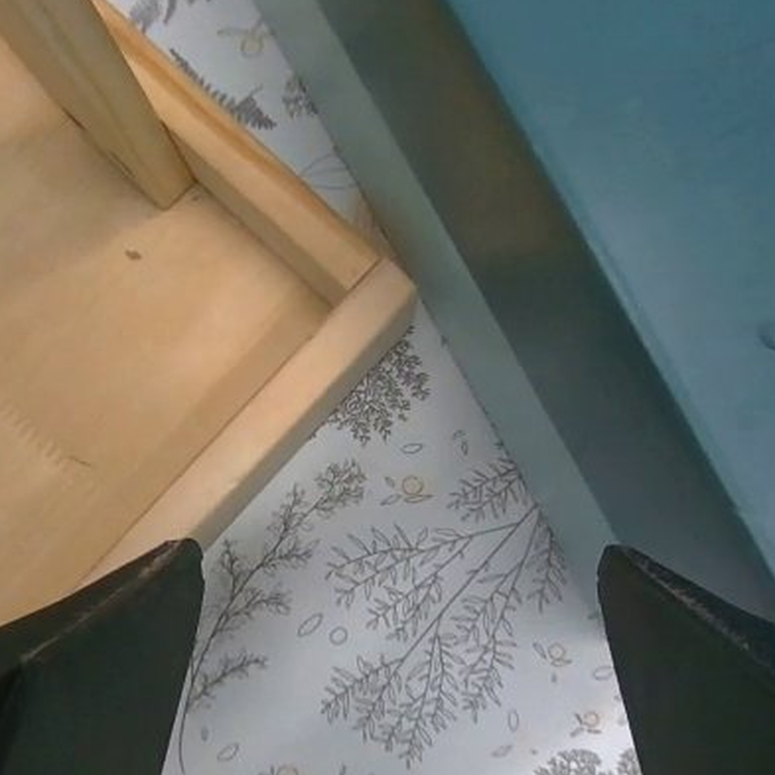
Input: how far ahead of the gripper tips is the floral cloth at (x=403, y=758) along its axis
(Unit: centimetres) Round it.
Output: ~2 centimetres.
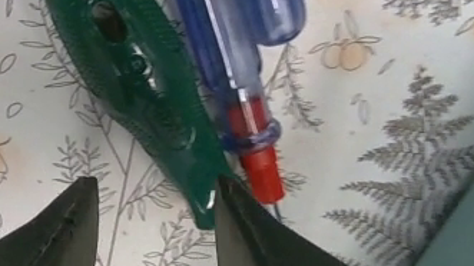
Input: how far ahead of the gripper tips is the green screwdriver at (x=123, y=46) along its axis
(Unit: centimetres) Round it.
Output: ~3 centimetres.
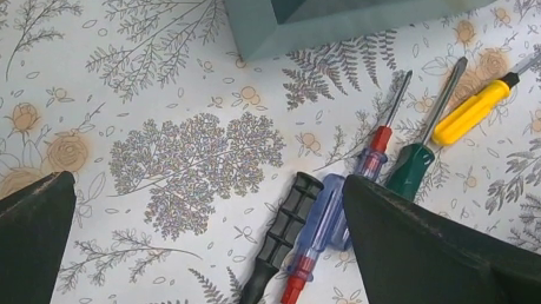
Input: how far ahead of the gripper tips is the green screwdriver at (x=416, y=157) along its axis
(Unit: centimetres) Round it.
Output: ~13 centimetres.
